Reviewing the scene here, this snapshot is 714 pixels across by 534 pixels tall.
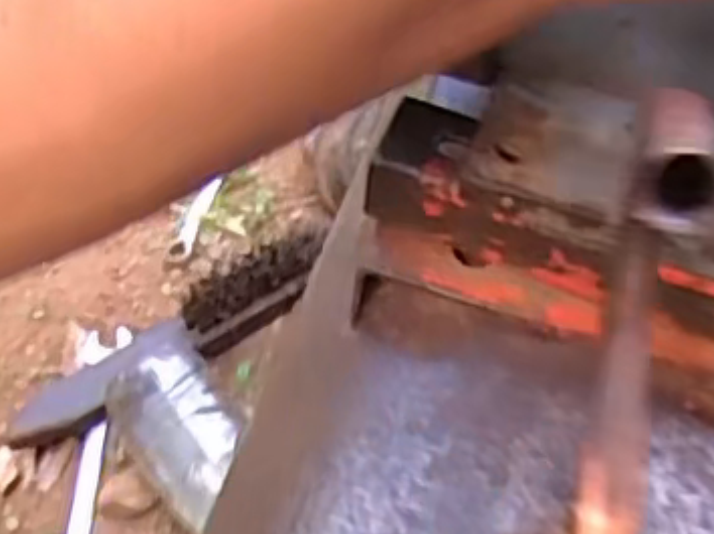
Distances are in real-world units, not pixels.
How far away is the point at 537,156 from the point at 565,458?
3.81 inches

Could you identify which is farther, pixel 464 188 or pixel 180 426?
pixel 180 426

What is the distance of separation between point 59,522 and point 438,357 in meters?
0.337

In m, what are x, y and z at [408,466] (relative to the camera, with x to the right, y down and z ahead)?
(0.017, 0.065, 0.373)

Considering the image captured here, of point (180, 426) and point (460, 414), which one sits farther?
point (180, 426)

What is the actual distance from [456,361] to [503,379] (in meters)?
0.018

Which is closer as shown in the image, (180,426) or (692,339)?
(692,339)

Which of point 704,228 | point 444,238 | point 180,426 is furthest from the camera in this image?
point 180,426

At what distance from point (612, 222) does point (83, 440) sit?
0.428 m

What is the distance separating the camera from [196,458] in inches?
24.83

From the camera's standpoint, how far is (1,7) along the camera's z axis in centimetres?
18.9

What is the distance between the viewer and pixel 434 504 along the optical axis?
363mm

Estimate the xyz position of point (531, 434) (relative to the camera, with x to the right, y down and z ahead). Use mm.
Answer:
(56, 54, 373)

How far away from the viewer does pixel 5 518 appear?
0.655 m

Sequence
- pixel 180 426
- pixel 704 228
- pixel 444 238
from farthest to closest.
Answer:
pixel 180 426
pixel 444 238
pixel 704 228

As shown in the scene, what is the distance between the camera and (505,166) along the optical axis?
360 mm

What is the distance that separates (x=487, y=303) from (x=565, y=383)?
3.7cm

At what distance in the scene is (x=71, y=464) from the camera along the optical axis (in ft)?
2.223

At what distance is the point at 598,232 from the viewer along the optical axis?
356 millimetres

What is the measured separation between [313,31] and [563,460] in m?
0.217

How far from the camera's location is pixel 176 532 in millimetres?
654

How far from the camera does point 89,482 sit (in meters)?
0.659

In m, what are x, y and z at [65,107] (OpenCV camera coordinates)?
(-0.050, -0.027, 0.191)
